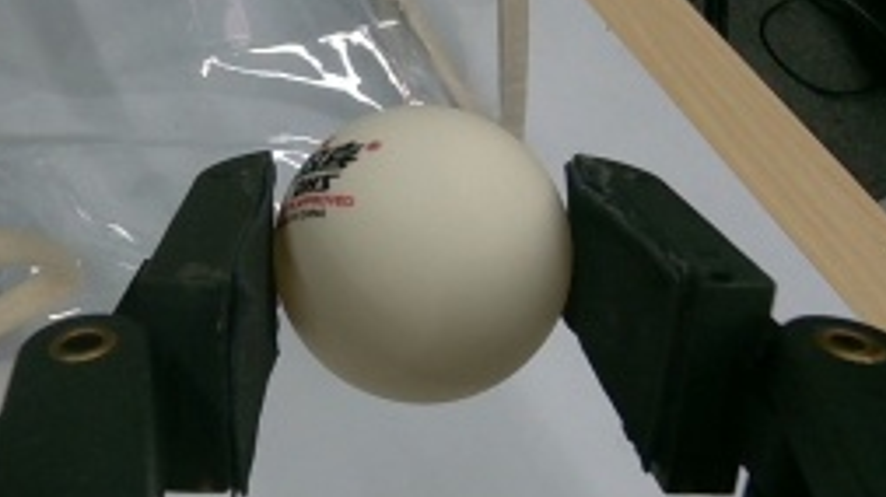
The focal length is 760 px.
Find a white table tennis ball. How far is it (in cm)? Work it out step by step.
Position in the image: (425, 243)
Edge pixels: (278, 255), (569, 255)
Apparent span = 569 - 278 = 291 px
Actual span ≈ 3.5 cm
Depth = focal length × actual span / apparent span = 760 × 3.5 / 291 = 9.1 cm
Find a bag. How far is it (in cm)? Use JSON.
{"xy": [68, 33], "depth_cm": 32.9}
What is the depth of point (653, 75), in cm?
42.6
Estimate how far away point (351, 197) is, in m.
0.088
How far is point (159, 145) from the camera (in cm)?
30.8
